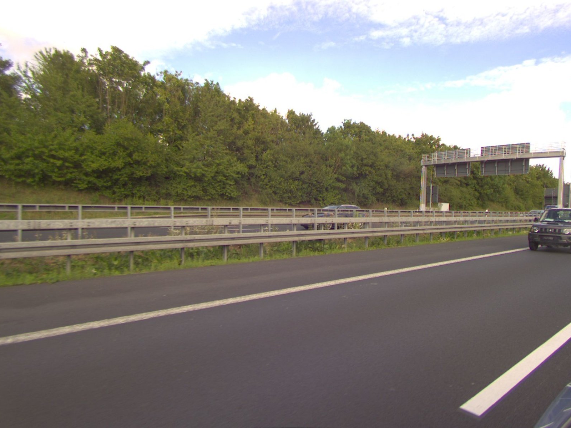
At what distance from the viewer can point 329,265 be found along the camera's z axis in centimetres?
927

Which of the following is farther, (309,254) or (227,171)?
(227,171)

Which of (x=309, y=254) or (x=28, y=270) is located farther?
(x=309, y=254)

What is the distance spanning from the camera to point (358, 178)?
156ft

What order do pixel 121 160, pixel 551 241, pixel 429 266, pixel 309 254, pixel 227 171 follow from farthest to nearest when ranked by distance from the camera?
pixel 227 171 → pixel 121 160 → pixel 551 241 → pixel 309 254 → pixel 429 266

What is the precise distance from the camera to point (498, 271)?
8656mm

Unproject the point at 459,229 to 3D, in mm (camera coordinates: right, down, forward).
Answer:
(9510, 810, 19199)

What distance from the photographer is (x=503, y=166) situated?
42760mm

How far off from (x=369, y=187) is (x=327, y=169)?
7.55m

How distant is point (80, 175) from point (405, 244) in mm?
23191

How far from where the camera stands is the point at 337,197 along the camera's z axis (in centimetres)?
4320

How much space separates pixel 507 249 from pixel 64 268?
49.9 feet

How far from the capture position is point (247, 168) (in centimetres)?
3622

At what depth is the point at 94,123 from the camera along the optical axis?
94.1ft

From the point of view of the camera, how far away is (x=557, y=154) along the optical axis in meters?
37.3

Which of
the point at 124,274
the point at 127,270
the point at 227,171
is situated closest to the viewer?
the point at 124,274

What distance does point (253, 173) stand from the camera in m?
37.3

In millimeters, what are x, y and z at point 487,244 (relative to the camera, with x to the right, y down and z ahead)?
(9097, 1308, 15754)

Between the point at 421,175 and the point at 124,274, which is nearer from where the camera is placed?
the point at 124,274

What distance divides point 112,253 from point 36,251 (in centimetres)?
178

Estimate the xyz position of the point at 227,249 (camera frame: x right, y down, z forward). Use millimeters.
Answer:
(-1729, 1023, 10652)

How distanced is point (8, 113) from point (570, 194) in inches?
2183

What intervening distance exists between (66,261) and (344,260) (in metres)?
7.46
